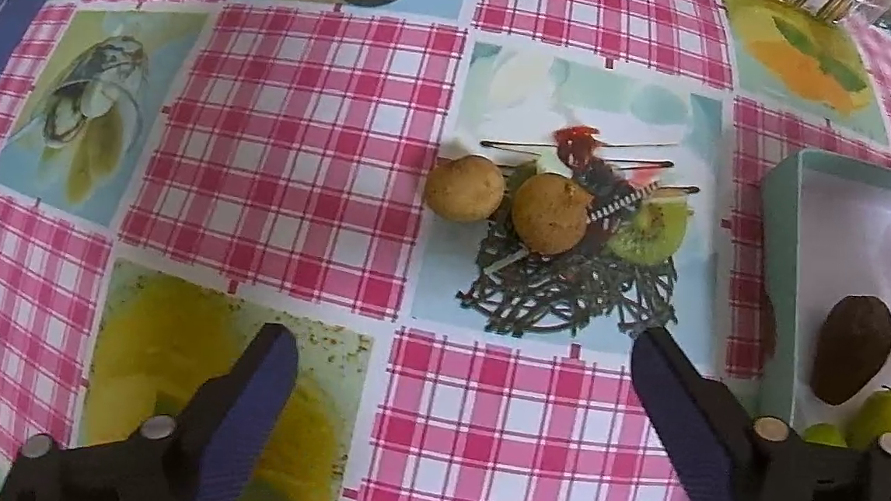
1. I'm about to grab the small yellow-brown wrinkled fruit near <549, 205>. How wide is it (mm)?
about 26 millimeters
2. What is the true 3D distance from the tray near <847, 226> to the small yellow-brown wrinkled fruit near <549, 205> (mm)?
about 155 millimeters
